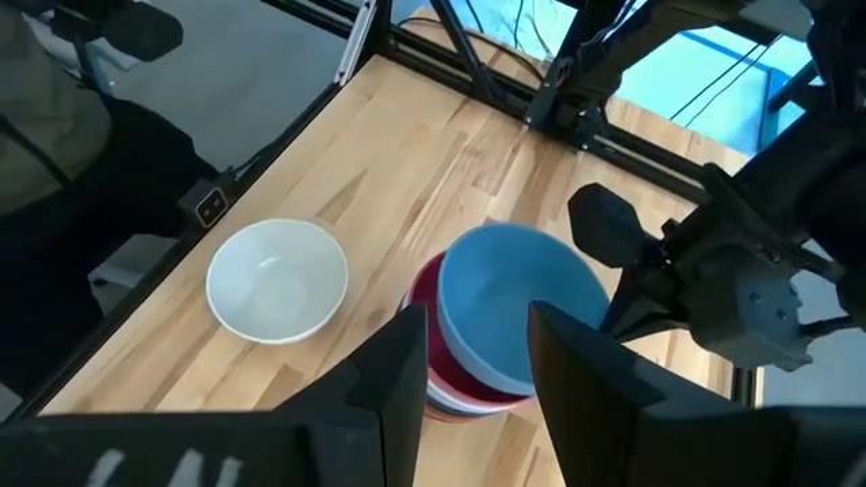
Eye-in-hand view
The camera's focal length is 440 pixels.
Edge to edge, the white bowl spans 150mm.
